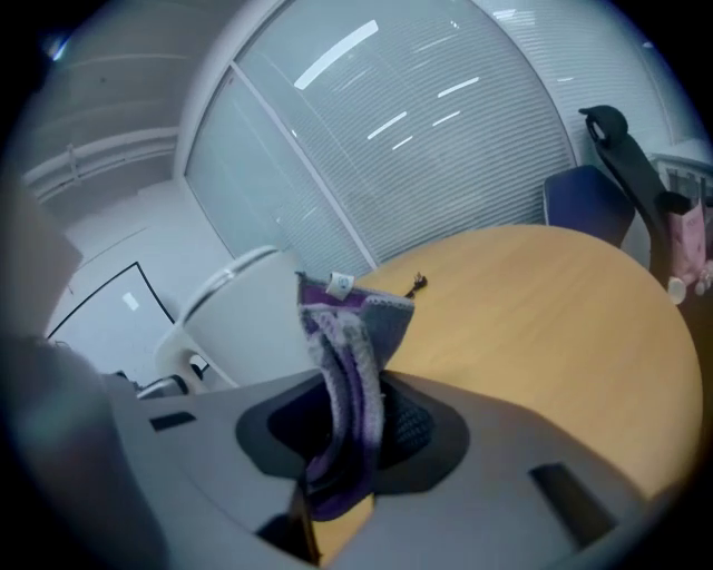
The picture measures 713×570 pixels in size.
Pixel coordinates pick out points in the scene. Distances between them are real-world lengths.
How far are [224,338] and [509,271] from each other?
0.480m

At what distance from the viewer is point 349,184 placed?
2.320 ft

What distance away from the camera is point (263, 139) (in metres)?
0.679

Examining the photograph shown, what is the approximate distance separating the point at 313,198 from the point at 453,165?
66.2 centimetres

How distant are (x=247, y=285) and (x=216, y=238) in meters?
1.651

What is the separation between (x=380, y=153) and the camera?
23.31 inches

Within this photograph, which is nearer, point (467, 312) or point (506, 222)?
point (467, 312)

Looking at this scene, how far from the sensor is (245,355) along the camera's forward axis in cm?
13.0

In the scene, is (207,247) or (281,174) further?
(207,247)

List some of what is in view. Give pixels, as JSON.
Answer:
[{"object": "cloth", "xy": [347, 356]}]

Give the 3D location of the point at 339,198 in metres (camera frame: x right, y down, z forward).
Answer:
(-0.092, -0.414, 0.759)

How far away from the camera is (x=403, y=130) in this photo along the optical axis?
0.514 metres

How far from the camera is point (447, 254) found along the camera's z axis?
529mm

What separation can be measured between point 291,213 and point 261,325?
3.023ft

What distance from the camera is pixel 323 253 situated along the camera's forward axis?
0.954 m

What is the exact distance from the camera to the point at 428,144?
51.4cm

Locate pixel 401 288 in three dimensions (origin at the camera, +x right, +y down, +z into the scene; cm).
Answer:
(13.5, 1.5, 51.4)

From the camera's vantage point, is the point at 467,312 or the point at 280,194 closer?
the point at 467,312
